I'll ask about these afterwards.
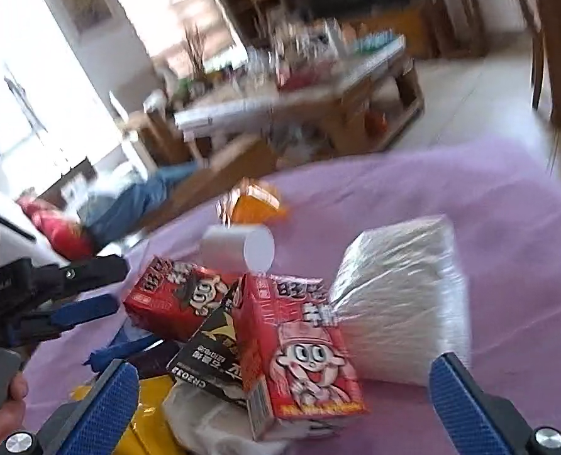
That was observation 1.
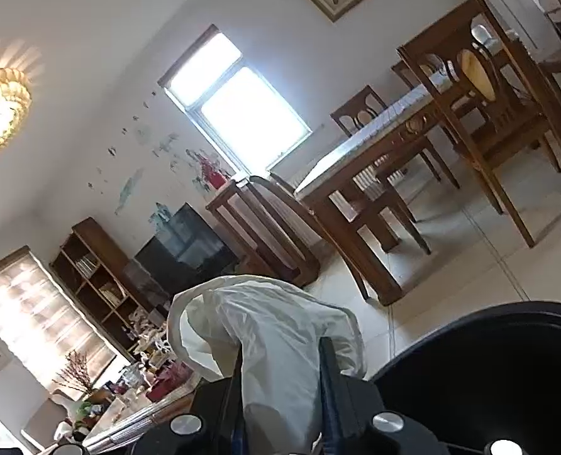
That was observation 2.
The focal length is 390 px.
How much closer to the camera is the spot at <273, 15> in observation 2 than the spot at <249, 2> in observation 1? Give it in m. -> 0.81
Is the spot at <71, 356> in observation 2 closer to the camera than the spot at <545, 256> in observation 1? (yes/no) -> No.
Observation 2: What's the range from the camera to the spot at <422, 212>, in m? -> 2.69
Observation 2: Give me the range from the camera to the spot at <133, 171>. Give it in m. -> 3.89
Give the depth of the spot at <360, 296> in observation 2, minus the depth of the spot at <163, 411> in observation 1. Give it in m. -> 2.14
